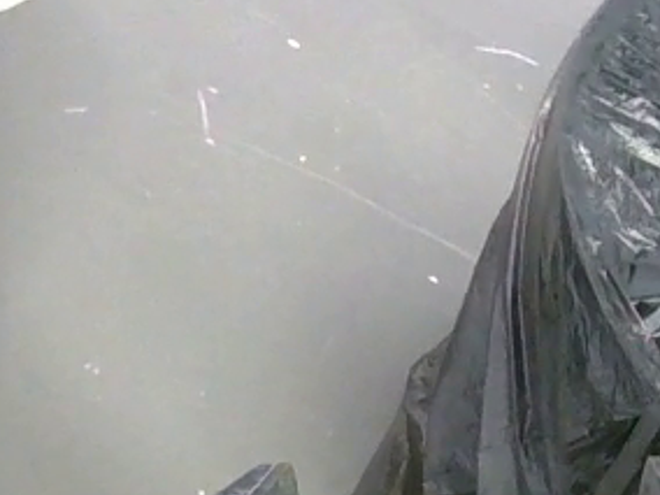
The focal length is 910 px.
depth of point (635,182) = 8.6 inches.
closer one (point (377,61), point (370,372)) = Point (370,372).
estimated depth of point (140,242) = 20.1 inches.
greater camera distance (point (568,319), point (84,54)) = Point (84,54).
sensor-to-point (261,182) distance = 21.1 inches.
